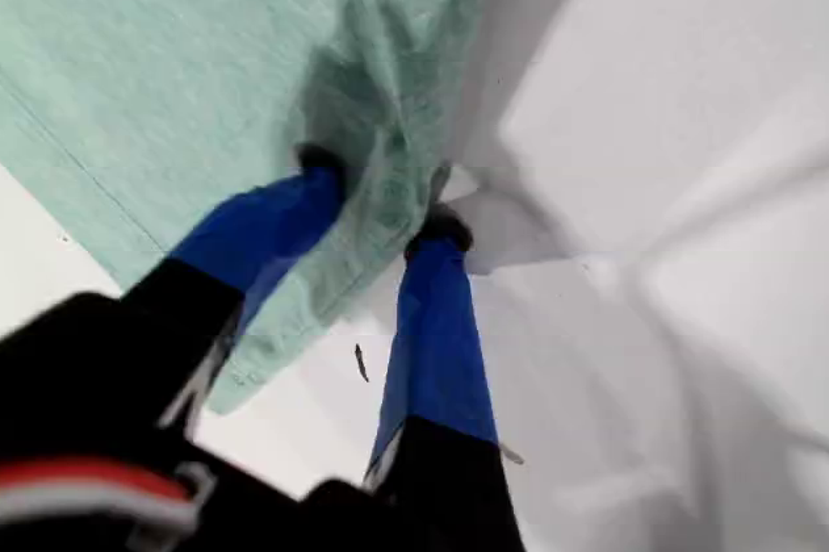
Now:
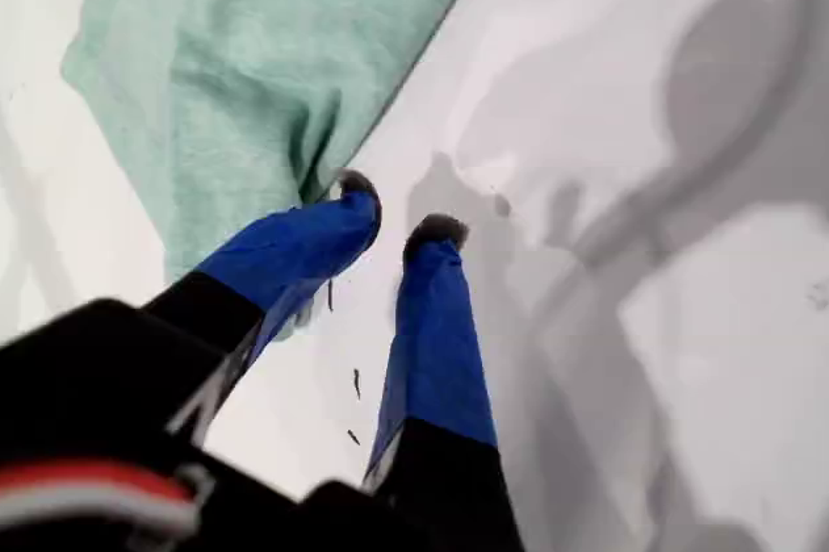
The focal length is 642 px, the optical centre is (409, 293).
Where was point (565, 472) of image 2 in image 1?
[691, 537]
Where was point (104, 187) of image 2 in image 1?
[21, 255]
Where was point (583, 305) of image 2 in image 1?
[697, 389]
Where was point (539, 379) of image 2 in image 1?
[648, 457]
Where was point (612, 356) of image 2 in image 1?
[738, 438]
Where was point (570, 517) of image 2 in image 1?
out of view
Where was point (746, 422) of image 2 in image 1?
out of view
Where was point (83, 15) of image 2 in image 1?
out of view
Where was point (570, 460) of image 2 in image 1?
[696, 528]
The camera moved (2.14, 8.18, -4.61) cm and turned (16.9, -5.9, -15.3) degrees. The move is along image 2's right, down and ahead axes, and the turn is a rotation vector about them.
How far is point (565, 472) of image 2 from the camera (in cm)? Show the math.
Match in image 1: (691, 537)
Lens distortion: small
Corrected for the turn = (691, 537) rotated by (-16.9, 5.9, 15.3) degrees = (718, 911)
Shift in y = 911 - 472 = 439 px
Pixels from centre = 911 - 293 = 618 px
Depth = (focal length · move down - pixels from centre · move ahead) / shift = (642 · 8.18 - 618 · (-4.61)) / 439 = (5251.56 - (-2848.98)) / 439 = 8100.54 / 439 = 18.5 cm
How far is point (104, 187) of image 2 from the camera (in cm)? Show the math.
Match in image 1: (21, 255)
Lens distortion: small
Corrected for the turn = (21, 255) rotated by (-16.9, 5.9, 15.3) degrees = (102, 353)
Shift in y = 353 - 187 = 166 px
Pixels from centre = 353 - 293 = 60 px
Depth = (focal length · move down - pixels from centre · move ahead) / shift = (642 · 8.18 - 60 · (-4.61)) / 166 = (5251.56 - (-276.6)) / 166 = 5528.16 / 166 = 33.3 cm
